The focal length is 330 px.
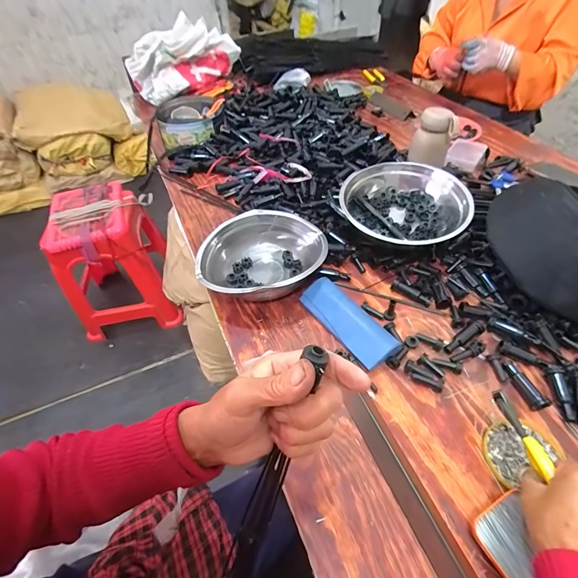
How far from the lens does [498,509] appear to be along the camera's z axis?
34.8 centimetres

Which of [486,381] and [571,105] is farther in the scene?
[571,105]

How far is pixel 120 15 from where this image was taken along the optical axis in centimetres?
175.5

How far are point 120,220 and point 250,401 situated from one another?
118.1 centimetres

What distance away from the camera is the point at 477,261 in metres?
0.563

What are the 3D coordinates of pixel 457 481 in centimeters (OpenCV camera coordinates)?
(19.2, 21.9, 37.6)

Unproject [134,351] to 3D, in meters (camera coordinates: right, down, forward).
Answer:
(-0.641, 0.258, 1.367)

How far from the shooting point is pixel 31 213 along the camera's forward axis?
2.021 meters

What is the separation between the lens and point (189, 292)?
106.5 centimetres

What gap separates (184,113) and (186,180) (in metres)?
0.298

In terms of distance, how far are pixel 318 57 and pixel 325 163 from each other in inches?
32.19

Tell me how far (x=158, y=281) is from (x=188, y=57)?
78.6cm

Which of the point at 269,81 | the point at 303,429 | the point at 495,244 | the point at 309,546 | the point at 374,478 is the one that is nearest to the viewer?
the point at 303,429

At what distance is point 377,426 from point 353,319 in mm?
151

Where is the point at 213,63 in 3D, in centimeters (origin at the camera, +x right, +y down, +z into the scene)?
(-27.3, -81.1, 118.7)

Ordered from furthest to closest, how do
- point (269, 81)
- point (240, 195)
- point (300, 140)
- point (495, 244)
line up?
point (269, 81) → point (300, 140) → point (240, 195) → point (495, 244)

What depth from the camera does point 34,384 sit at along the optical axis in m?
1.314

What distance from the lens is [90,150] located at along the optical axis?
198.6cm

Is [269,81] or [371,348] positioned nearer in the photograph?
[371,348]

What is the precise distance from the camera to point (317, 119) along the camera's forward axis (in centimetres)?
93.2

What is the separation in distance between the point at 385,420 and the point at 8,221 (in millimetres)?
2426

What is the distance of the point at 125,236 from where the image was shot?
1.118 metres
